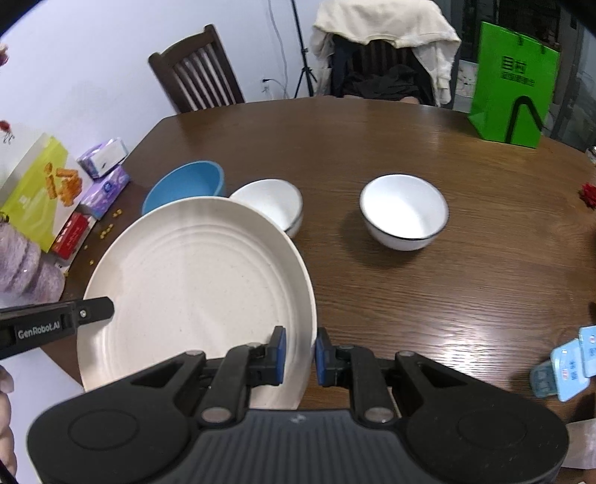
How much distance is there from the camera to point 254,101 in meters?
1.388

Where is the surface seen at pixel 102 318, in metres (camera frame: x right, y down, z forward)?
(-0.150, 0.038, 0.169)

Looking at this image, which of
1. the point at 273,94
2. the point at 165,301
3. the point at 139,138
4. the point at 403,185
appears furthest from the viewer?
the point at 273,94

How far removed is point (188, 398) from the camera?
0.227 feet

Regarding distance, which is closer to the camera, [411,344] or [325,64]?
[411,344]

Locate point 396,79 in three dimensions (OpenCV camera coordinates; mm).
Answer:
(466, -906, 1044)

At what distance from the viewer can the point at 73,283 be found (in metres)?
0.463

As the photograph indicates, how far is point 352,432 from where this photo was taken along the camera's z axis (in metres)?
0.051

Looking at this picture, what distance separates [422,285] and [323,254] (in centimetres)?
14.5

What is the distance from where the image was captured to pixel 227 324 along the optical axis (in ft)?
0.576

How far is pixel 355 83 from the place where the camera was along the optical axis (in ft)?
3.571

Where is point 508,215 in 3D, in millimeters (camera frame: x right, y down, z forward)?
(361, -92, 373)

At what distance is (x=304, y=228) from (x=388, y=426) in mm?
382

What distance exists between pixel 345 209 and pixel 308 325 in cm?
31.4

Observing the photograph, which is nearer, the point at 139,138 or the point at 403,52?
the point at 139,138

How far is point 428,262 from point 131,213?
0.593 metres

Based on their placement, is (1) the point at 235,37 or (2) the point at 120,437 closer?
(2) the point at 120,437

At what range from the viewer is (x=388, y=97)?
106.1 cm

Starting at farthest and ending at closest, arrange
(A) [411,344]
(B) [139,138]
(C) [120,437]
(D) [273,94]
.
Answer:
(D) [273,94], (B) [139,138], (A) [411,344], (C) [120,437]

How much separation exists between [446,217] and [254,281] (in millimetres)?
267

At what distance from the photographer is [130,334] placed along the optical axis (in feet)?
0.594

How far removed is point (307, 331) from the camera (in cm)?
14.9

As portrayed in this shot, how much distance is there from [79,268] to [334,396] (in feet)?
1.931
